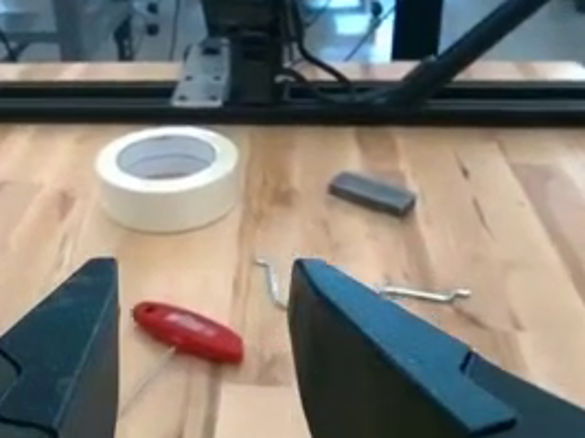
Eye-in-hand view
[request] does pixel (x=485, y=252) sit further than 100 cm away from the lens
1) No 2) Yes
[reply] 1)
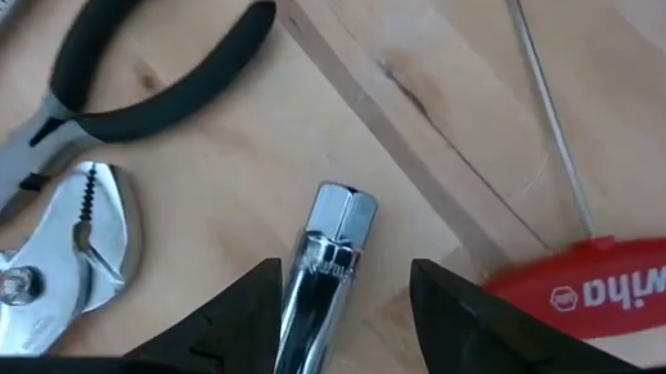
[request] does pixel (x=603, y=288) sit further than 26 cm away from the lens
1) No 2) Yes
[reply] 1)
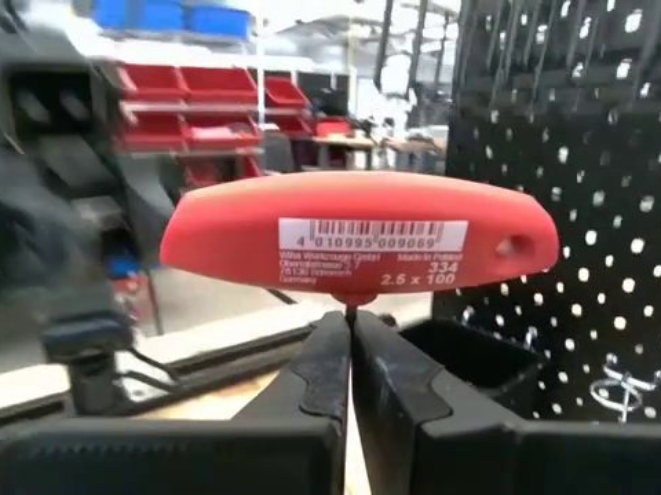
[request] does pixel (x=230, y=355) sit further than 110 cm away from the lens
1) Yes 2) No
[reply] 2)
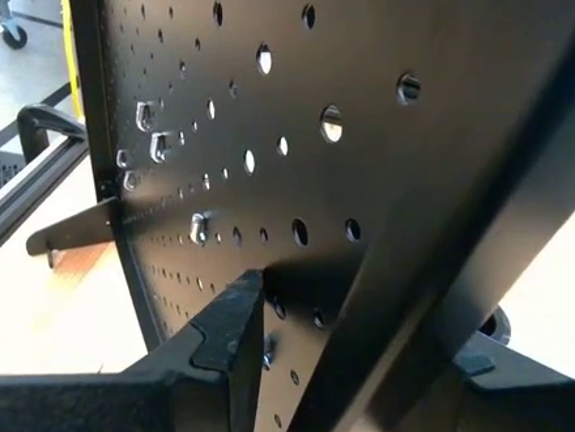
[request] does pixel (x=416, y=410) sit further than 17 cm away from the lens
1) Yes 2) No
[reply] 2)
